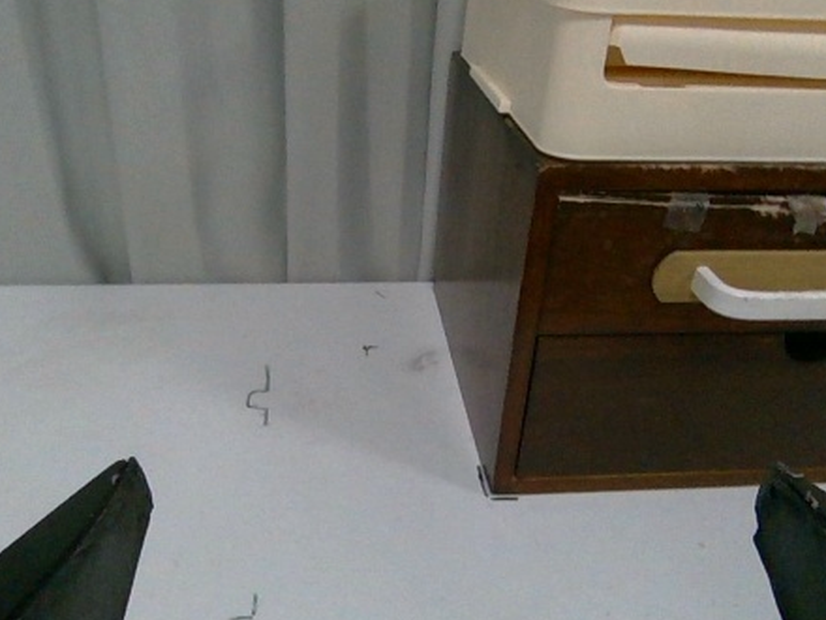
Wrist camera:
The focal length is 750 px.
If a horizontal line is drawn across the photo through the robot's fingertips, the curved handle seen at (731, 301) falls above it.
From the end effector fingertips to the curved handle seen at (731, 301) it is 12 inches.
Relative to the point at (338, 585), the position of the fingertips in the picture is higher.
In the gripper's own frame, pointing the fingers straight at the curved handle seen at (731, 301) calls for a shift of 7 inches to the right and 4 inches down.
